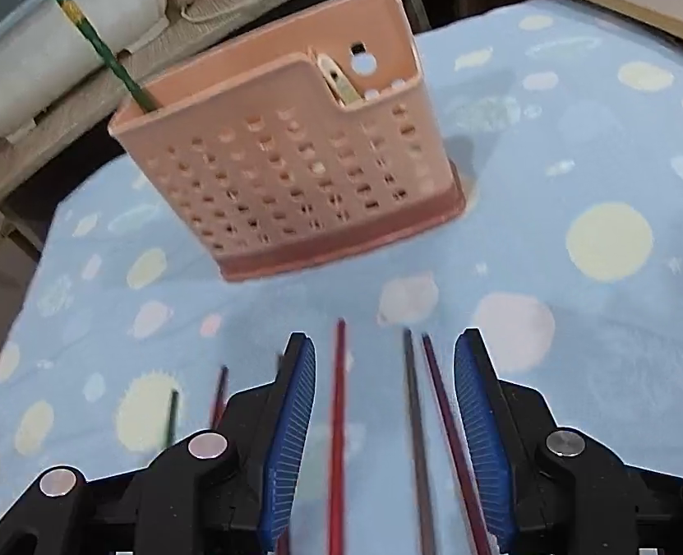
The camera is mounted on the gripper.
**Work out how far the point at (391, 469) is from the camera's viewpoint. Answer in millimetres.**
Around 247 mm.

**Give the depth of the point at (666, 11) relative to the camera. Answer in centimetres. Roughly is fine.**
33 cm.

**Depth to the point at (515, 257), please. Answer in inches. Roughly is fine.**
It's roughly 12 in from the lens.

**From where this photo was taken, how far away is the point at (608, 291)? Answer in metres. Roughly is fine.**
About 0.25 m.

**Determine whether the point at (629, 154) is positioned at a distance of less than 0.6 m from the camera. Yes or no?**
yes

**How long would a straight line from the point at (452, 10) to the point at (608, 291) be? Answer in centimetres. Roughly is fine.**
Somewhere around 76 cm.

